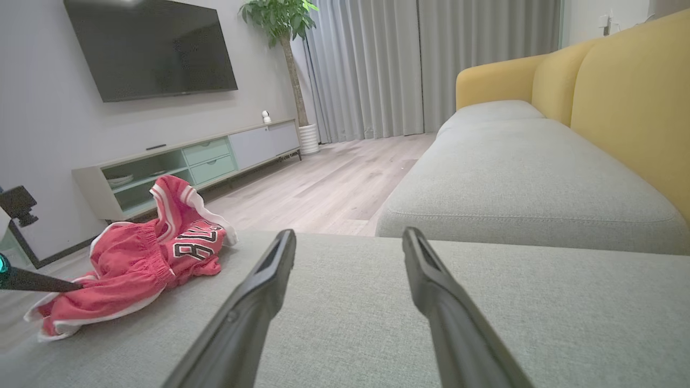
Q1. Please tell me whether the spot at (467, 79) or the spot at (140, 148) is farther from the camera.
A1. The spot at (467, 79)

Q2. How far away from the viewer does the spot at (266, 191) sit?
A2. 7.5 ft

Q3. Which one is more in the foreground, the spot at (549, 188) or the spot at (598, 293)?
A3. The spot at (598, 293)

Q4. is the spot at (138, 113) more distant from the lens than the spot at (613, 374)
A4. Yep

